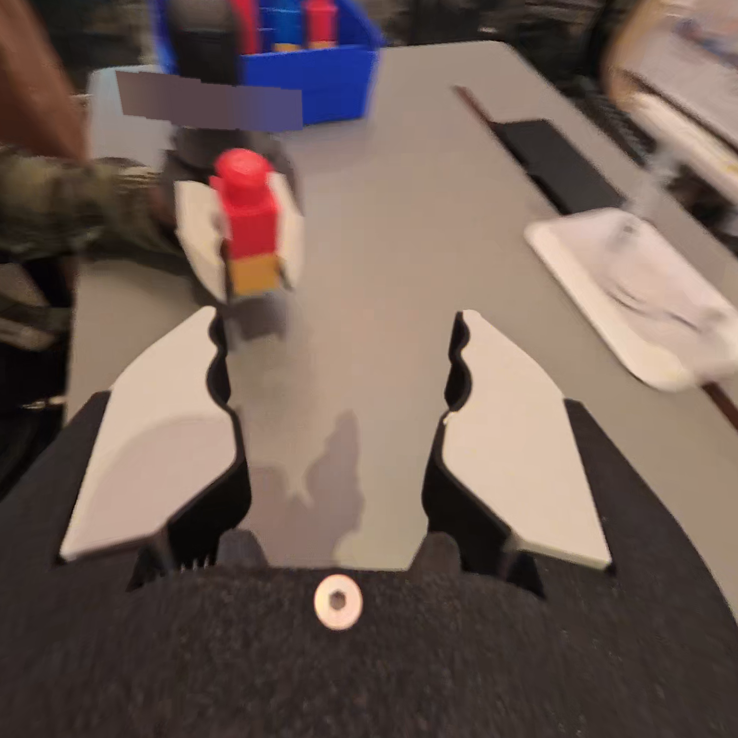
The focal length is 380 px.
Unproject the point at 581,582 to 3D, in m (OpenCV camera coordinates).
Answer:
(0.030, 0.030, 0.061)

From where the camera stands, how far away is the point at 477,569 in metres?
0.075

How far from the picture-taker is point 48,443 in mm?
363

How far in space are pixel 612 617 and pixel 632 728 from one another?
14 millimetres

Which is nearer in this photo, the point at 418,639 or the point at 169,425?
the point at 418,639

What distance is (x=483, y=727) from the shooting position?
44 mm

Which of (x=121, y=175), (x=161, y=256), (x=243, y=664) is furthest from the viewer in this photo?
(x=161, y=256)

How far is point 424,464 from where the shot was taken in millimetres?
336

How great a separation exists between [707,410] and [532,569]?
44.1 centimetres

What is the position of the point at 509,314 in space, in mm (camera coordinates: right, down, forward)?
(148, -62, 420)

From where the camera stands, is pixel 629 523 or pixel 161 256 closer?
pixel 629 523

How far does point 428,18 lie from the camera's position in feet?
6.985

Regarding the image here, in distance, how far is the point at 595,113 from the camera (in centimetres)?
208.4

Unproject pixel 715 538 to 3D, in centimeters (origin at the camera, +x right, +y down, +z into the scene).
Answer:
(27.1, 13.0, 33.9)

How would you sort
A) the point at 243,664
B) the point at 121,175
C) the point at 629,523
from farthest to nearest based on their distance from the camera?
1. the point at 121,175
2. the point at 629,523
3. the point at 243,664

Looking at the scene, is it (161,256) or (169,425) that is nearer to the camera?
(169,425)

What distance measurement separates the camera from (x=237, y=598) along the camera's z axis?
51 mm

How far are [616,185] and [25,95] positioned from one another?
944mm

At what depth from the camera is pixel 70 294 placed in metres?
0.558

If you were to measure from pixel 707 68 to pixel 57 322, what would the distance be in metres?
0.651

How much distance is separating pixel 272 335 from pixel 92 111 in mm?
481

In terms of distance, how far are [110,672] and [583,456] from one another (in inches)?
3.16

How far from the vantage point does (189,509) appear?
6.4 cm
